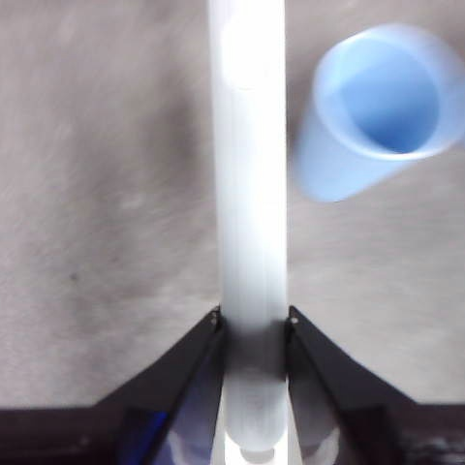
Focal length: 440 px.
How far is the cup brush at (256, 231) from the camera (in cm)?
11.6
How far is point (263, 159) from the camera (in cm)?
11.0
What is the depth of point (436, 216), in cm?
35.9
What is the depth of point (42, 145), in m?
0.320
